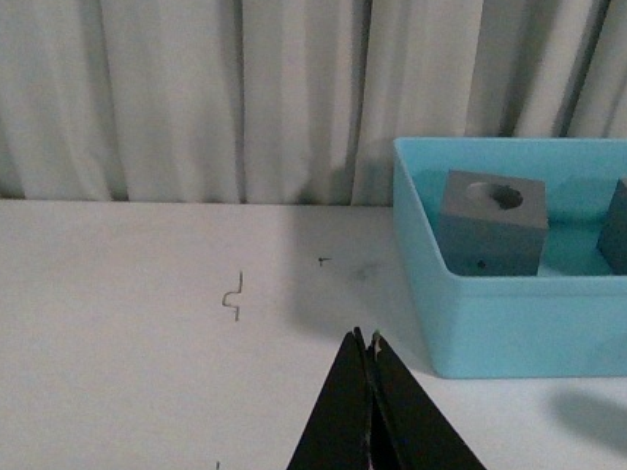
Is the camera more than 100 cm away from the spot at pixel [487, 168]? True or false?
False.
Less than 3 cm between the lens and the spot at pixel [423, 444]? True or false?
False.
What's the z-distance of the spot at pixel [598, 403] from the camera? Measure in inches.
~17.3 in.
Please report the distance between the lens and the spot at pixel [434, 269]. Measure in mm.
~423 mm.
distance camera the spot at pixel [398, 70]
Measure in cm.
~56.1 cm.
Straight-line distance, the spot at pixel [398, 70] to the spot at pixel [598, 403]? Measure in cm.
~33.5 cm.
